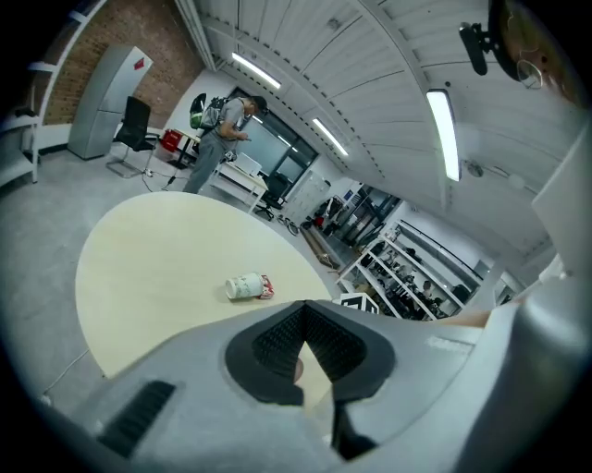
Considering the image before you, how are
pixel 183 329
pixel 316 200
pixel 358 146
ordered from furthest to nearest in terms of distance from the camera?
pixel 316 200
pixel 358 146
pixel 183 329

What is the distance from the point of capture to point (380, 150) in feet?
8.15

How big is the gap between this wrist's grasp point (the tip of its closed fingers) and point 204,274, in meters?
0.37

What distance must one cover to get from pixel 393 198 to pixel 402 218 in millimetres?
1332

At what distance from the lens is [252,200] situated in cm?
383.6

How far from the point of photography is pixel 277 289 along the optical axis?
0.51 m

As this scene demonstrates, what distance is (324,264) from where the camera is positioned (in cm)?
341.2

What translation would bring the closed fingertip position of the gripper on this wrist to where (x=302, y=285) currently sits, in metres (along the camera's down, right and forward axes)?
(0.190, 0.003, 0.542)

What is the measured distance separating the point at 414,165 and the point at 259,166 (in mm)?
2960

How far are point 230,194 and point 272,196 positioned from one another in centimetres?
104.6

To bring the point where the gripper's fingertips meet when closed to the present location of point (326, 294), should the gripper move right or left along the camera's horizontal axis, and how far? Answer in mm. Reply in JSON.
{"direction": "right", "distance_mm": 143}

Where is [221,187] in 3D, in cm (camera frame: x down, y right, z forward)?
(-115.3, -190.8, 305.1)

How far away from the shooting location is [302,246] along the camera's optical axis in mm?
3538

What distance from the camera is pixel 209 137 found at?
114.5 centimetres

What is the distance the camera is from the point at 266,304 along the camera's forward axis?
41.6cm

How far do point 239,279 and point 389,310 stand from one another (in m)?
3.17

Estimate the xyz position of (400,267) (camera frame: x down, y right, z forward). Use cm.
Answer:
(65.4, 201.3, 240.8)

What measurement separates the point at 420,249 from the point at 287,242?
2.98 metres

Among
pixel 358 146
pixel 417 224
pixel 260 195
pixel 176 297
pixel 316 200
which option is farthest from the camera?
pixel 417 224

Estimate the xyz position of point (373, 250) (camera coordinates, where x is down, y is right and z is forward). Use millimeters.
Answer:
(349, 1616, 2845)

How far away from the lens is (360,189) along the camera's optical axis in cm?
600.0

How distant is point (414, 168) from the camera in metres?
2.12

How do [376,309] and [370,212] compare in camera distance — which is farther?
[370,212]

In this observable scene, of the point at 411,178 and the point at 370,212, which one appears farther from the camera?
the point at 370,212

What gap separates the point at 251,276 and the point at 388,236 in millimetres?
2852

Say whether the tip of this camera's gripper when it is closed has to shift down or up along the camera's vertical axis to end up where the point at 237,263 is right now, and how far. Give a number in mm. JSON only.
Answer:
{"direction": "down", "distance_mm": 53}

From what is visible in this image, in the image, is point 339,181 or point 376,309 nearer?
point 376,309
